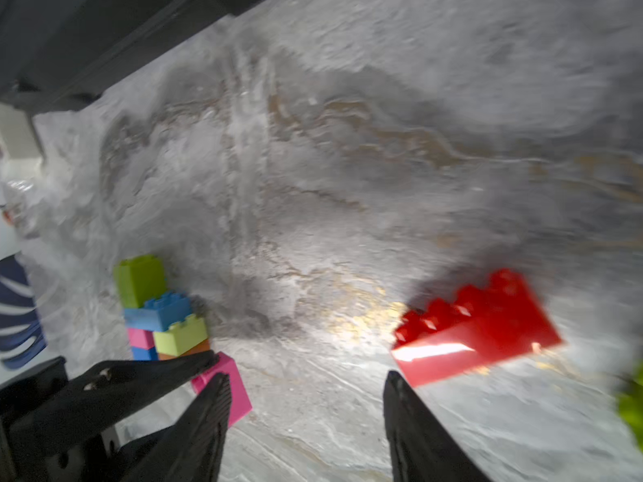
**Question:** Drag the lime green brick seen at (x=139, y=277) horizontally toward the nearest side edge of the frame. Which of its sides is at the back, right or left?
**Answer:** Right.

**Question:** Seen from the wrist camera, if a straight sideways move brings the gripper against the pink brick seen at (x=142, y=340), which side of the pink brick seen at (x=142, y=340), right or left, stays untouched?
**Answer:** Left.

